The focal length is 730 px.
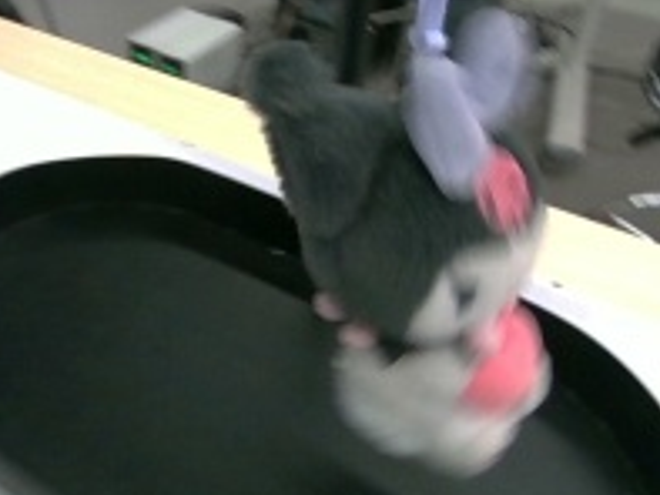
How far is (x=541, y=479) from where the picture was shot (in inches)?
9.99

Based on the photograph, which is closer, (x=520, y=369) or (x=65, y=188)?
(x=520, y=369)

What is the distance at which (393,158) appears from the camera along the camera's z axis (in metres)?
0.18

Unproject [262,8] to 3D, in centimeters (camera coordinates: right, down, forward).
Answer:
(-20.5, -72.2, 216.2)

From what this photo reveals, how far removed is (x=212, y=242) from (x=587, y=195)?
4.392ft

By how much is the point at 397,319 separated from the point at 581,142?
1538 millimetres

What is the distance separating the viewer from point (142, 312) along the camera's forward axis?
0.29 metres

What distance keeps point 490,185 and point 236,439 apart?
0.445ft

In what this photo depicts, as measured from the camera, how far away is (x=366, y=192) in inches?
7.03

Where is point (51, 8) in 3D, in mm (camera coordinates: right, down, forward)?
(-825, -711, 2059)

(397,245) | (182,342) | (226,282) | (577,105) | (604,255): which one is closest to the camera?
(397,245)

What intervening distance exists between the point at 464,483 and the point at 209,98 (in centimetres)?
29.8

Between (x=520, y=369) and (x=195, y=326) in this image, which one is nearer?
(x=520, y=369)

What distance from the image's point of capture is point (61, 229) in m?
0.33

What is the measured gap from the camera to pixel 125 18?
204.8 centimetres

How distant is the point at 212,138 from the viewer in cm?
42.6

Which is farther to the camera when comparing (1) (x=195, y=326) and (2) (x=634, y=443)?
(1) (x=195, y=326)

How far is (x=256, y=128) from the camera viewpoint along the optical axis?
436 mm

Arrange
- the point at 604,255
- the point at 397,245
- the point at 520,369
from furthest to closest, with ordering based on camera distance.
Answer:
the point at 604,255 > the point at 520,369 > the point at 397,245

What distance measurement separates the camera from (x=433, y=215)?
0.573 feet

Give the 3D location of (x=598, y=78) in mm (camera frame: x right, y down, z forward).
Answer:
(675, -433, 1923)

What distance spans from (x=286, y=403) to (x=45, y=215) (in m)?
0.15
